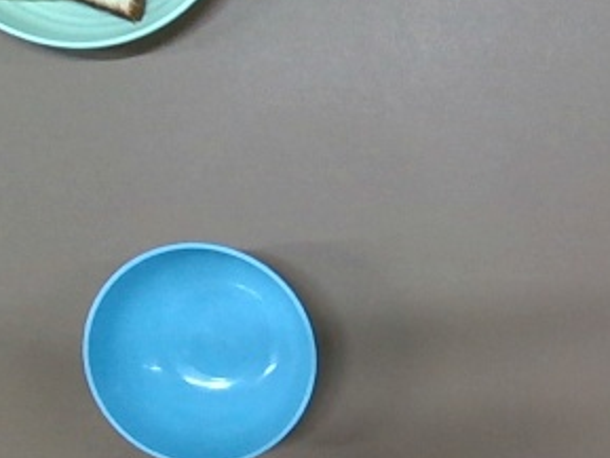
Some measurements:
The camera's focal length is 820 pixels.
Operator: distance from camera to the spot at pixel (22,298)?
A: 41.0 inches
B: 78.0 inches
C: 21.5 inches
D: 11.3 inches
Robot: C: 21.5 inches
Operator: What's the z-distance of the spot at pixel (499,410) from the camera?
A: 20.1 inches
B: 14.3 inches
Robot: A: 20.1 inches
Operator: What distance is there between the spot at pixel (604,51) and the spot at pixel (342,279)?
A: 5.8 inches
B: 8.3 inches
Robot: B: 8.3 inches
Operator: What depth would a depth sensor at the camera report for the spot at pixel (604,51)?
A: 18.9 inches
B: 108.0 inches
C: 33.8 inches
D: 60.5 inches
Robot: A: 18.9 inches
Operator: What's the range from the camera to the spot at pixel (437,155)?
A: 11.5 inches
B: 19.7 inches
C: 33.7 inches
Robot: B: 19.7 inches
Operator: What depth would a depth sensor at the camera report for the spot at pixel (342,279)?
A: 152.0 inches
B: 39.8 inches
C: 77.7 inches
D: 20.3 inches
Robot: D: 20.3 inches
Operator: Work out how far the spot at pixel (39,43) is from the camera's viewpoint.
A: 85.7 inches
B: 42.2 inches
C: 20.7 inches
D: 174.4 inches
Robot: C: 20.7 inches
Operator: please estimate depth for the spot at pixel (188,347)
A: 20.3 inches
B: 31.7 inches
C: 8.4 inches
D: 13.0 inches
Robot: A: 20.3 inches
